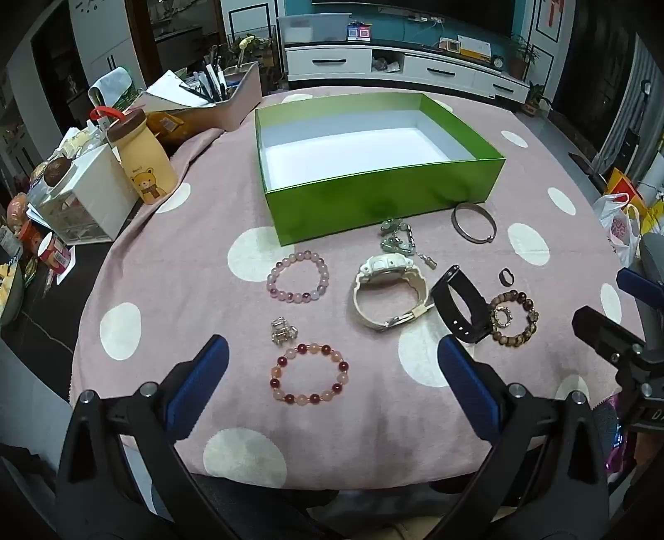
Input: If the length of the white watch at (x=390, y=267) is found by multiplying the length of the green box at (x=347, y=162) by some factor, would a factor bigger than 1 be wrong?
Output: yes
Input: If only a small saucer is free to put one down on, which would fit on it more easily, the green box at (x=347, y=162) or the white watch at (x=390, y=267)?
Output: the white watch
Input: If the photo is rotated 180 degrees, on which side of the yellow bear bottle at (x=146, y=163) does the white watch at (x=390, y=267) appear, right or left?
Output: left
